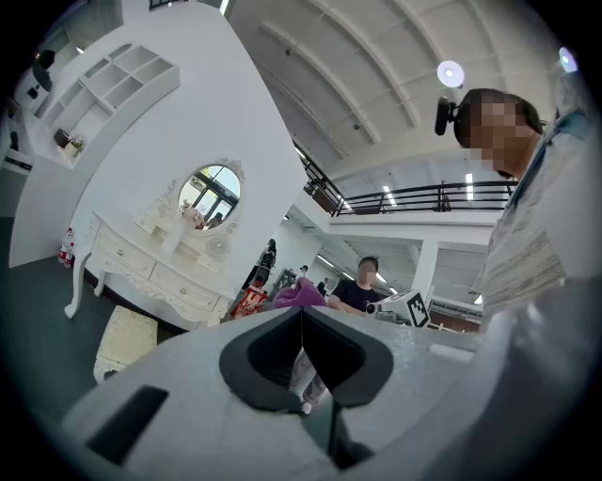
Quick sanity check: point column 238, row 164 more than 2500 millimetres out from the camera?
No
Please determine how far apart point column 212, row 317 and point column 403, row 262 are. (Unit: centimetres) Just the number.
403.3
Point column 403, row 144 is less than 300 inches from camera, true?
Yes
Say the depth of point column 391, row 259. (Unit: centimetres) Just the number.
344.4
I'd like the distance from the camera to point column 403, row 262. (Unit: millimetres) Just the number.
3184
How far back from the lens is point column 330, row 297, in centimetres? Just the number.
110.4
